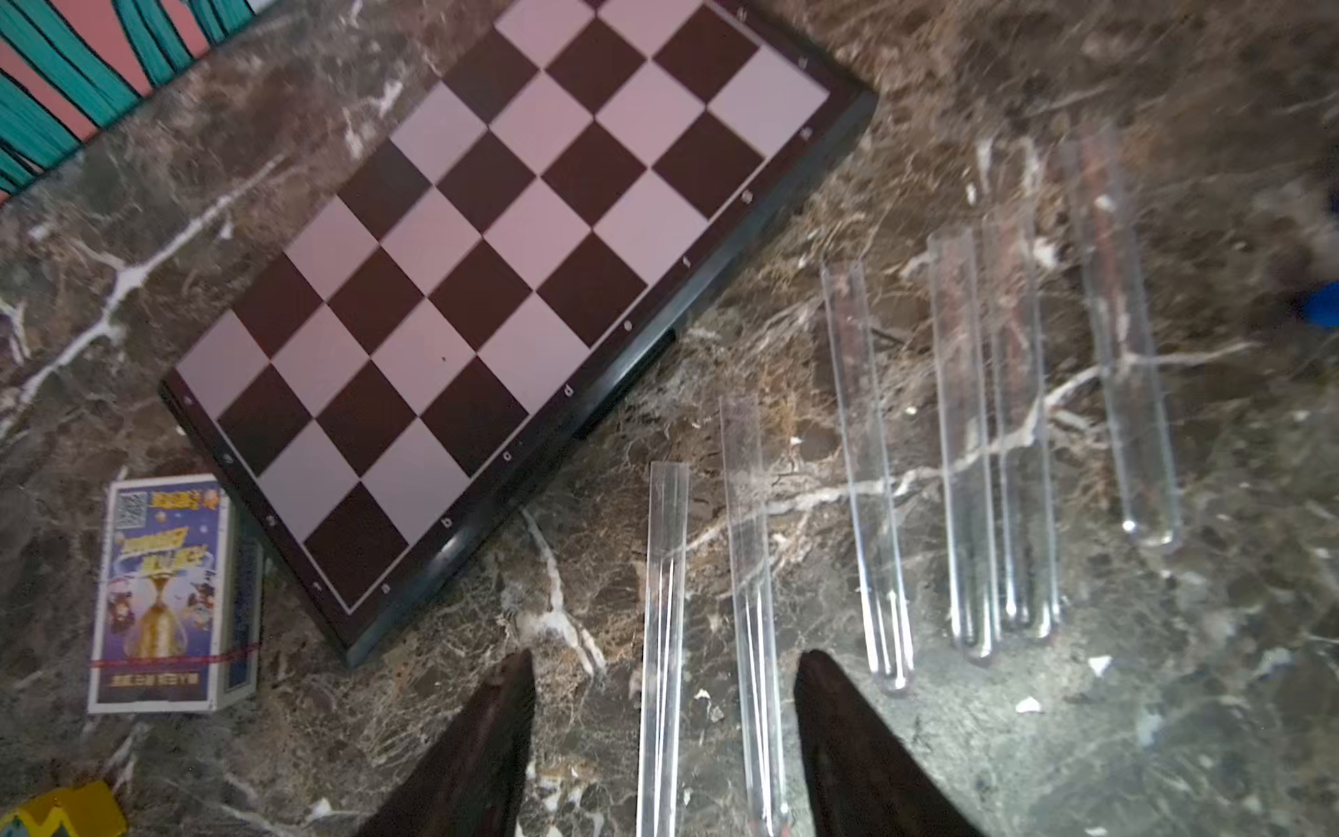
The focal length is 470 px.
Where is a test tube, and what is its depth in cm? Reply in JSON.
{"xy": [1090, 155], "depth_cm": 19.0}
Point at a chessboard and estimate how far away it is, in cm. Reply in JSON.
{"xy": [388, 390], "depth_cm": 18.3}
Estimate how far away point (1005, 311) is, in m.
0.185
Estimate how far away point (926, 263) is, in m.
0.193
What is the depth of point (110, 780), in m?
0.205
